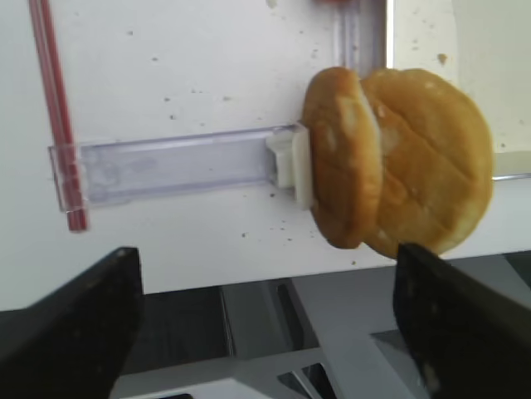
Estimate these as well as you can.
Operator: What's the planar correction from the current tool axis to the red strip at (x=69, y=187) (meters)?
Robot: left by 0.117, then down by 0.022
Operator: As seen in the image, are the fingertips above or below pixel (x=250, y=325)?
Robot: above
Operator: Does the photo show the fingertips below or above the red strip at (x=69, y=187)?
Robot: below
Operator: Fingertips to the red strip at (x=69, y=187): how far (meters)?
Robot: 0.172
